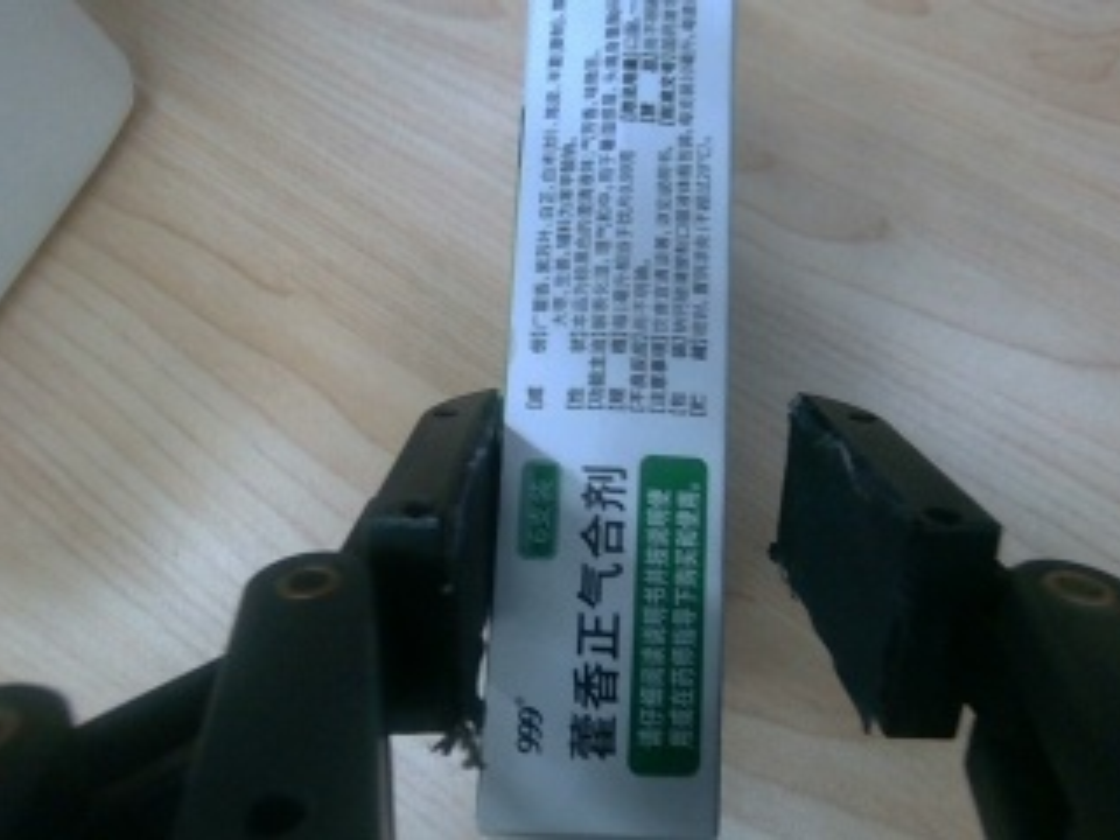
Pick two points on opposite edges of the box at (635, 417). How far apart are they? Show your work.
Real span ≈ 2.3 cm
Edges: (505, 415), (722, 419)
Span in the image = √((722 − 505)² + (419 − 415)²) = 217 px
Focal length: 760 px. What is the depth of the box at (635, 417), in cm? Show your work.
Depth = focal length × real span / span in the image = 760 × 2.3 / 217 = 8.1 cm
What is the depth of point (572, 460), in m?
0.082
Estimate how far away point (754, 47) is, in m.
0.197
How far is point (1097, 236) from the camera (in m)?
0.186
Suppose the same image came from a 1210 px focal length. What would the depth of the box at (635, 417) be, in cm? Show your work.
Depth = focal length × real span / span in the image = 1210 × 2.3 / 217 = 12.8 cm
